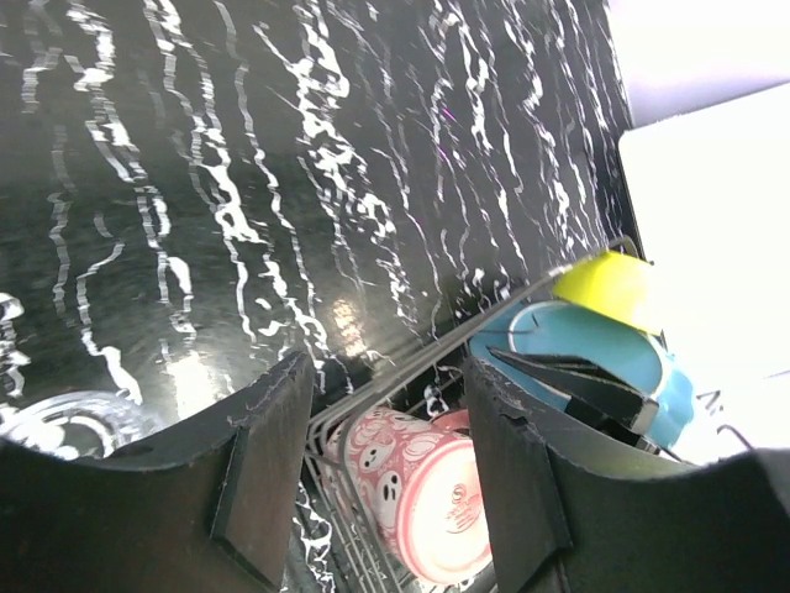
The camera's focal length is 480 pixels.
(1) Roughly where is the pink mug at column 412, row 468 relative to the camera, in mm? Use x right, y down, z forward for the axes and give x, y, z.
Solution: (10, 101, 290)
